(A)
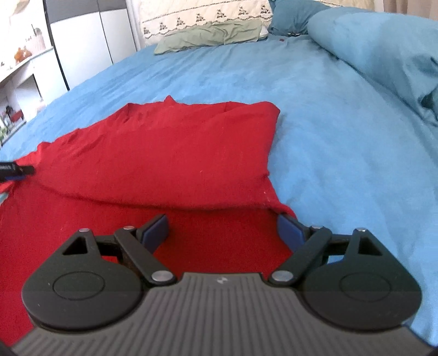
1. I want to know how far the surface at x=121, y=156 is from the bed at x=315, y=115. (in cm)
24.9
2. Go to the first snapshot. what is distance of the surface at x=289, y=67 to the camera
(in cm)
41.8
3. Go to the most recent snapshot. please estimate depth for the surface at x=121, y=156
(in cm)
22.6
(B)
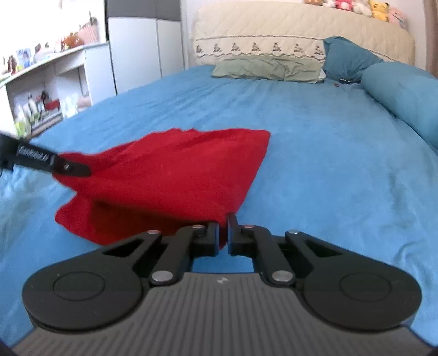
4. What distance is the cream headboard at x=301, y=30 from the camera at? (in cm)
107.8
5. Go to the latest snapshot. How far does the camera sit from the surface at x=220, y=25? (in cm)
127.0
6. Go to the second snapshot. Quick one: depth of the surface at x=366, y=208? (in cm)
18.8
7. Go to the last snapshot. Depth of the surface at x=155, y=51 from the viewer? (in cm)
123.3
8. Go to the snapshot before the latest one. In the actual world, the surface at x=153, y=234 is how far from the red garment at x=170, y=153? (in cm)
12.3
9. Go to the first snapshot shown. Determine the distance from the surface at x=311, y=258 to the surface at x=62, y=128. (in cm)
55.7
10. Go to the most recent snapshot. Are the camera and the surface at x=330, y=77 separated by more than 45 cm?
Yes
